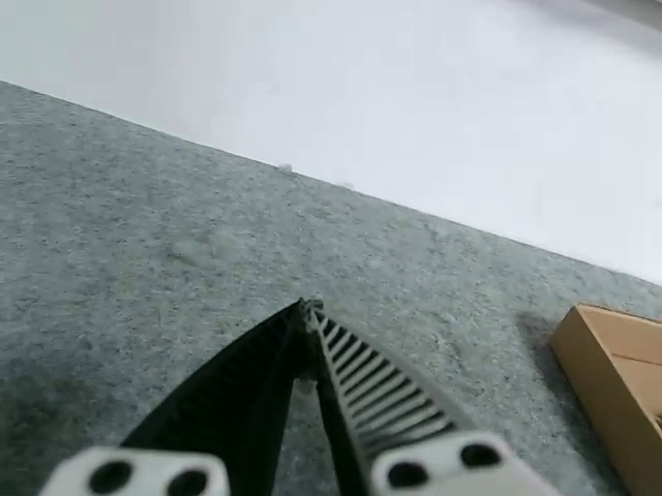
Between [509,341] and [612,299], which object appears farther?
[612,299]

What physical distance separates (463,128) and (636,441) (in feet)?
0.915

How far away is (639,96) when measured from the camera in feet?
1.331

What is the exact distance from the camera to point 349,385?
9.6 cm

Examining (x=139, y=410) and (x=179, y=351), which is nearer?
(x=139, y=410)

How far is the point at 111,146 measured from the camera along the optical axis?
0.392 metres

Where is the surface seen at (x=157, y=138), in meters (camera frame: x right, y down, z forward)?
(-0.158, -0.100, 0.426)

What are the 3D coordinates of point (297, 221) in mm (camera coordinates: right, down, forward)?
(-28, -22, 389)

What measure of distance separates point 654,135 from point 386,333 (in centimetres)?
32.3

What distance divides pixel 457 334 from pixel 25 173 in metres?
0.328

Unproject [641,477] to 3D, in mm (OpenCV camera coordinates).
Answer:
(174, 129, 258)

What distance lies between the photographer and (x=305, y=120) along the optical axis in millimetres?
430

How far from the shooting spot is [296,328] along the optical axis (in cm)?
12.3

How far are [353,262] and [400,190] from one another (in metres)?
0.132

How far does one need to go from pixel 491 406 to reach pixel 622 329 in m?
0.142

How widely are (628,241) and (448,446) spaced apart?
1.664ft

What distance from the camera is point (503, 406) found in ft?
0.960

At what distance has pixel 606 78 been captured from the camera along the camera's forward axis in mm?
399

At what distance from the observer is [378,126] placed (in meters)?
0.431

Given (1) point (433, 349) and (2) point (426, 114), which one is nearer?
(1) point (433, 349)

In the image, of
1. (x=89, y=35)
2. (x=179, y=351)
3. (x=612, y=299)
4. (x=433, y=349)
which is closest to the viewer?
(x=179, y=351)

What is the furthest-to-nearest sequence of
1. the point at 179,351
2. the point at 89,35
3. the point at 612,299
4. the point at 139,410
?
the point at 612,299 > the point at 89,35 > the point at 179,351 > the point at 139,410

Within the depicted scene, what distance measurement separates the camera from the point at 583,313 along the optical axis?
335mm
